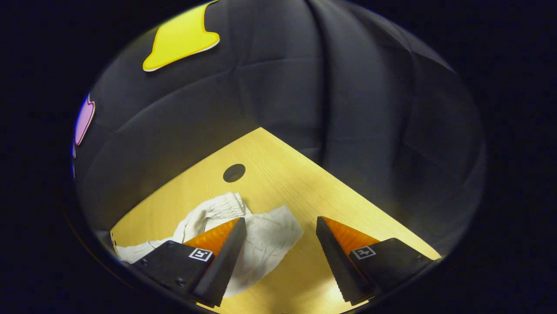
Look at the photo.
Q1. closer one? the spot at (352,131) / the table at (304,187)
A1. table at (304,187)

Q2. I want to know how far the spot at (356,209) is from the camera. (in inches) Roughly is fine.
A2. 7

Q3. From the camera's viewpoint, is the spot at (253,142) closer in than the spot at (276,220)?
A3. Nope

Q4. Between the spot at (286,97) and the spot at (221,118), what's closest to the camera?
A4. spot at (221,118)

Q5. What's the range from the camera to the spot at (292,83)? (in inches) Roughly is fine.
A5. 14

